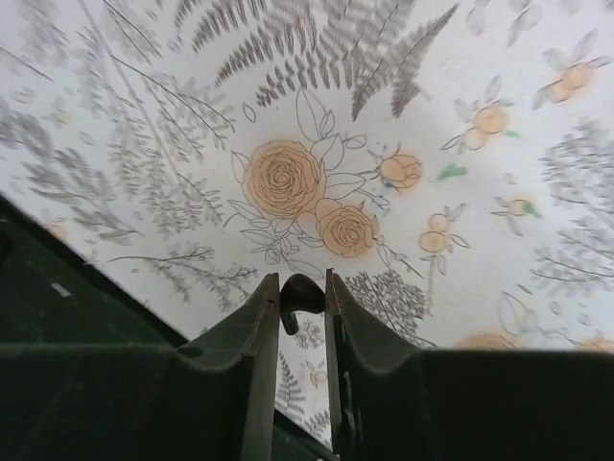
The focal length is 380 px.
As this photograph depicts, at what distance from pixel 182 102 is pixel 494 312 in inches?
7.47

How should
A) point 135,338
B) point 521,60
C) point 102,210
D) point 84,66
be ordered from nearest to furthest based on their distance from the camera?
1. point 521,60
2. point 84,66
3. point 102,210
4. point 135,338

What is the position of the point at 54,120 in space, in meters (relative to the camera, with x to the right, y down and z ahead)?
(-0.133, -0.060, 0.196)

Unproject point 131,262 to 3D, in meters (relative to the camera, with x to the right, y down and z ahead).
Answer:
(-0.101, 0.016, 0.216)

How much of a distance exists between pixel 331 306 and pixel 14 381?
0.278ft

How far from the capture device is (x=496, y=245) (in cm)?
18.3

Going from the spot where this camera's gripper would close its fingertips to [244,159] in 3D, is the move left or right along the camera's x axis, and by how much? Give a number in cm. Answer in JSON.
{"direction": "left", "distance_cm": 3.0}

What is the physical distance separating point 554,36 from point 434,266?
11.1cm

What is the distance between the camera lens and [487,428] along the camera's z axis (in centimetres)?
3.0

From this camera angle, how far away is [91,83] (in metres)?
0.187

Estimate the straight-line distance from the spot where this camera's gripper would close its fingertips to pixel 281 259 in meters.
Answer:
0.054

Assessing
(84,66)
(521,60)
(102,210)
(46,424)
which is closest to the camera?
(46,424)

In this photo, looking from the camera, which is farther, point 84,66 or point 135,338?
point 135,338

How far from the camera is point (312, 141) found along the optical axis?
0.593 feet

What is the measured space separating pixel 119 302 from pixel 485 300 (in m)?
0.210

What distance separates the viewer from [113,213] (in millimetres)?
208

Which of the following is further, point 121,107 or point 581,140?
point 121,107

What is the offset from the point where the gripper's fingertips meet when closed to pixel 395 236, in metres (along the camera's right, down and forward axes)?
(0.046, -0.018, 0.040)

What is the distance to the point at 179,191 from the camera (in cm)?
19.8

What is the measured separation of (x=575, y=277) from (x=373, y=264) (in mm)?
98

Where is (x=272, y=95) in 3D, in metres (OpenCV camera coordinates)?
(-0.016, -0.065, 0.177)

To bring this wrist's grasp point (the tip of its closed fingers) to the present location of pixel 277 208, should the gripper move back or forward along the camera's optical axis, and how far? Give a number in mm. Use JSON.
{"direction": "forward", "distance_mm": 44}

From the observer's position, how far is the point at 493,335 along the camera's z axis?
0.648ft

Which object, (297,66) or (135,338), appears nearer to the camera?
(297,66)

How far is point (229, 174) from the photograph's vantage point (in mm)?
191

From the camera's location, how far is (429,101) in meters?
0.168
